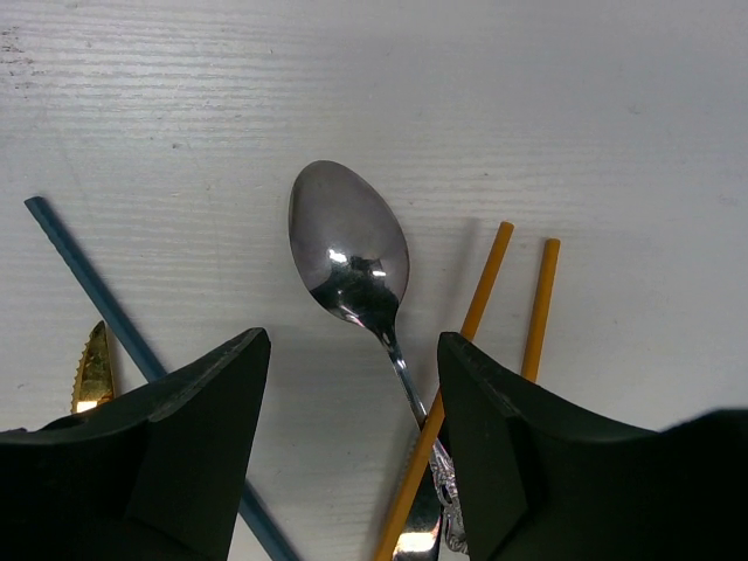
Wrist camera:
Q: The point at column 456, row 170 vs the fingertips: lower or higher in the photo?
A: The point at column 456, row 170 is higher in the photo.
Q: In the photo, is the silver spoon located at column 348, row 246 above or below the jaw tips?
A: In the photo, the silver spoon located at column 348, row 246 is above the jaw tips.
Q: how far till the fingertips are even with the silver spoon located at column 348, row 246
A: The silver spoon located at column 348, row 246 is 1.8 cm ahead.
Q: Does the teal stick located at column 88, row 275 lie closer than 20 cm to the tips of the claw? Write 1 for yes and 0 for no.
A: 1
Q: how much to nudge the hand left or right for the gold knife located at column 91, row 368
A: About 8.5 cm to the left.
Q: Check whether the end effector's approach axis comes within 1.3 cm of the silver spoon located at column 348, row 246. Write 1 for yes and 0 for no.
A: 0
